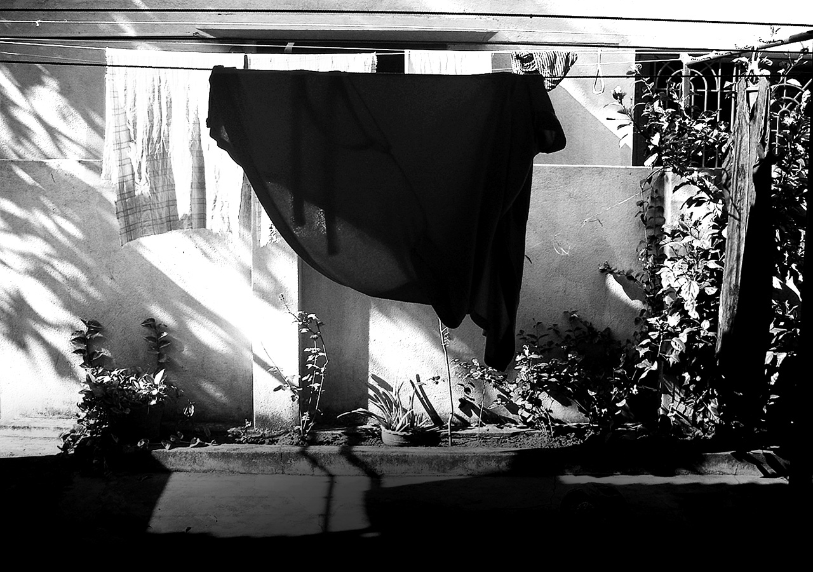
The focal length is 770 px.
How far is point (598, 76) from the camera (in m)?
6.047
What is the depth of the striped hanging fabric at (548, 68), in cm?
435.2
